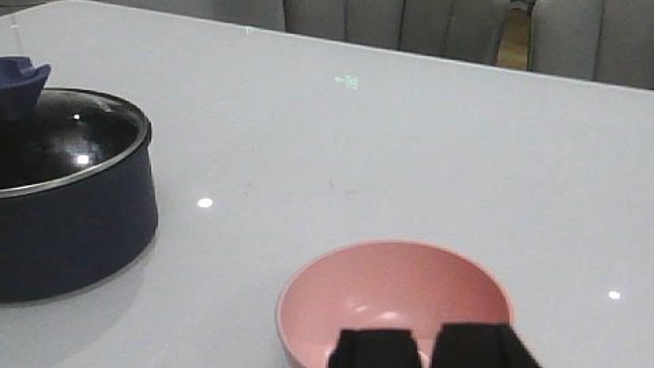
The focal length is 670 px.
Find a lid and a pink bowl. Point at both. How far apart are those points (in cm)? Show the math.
Lid: pixel (79, 131), depth: about 48.8 cm
Pink bowl: pixel (409, 285), depth: about 44.0 cm
Difference in the image plane: about 26.0 cm
Depth difference = 48.8 - 44.0 = 4.8 cm
Total distance = sqrt(difference in the image plane^2 + depth difference^2) = sqrt(26.0^2 + 4.8^2) = 26.4 cm
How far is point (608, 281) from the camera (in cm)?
51.3
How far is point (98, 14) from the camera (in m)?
1.029
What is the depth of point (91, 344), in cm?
42.6
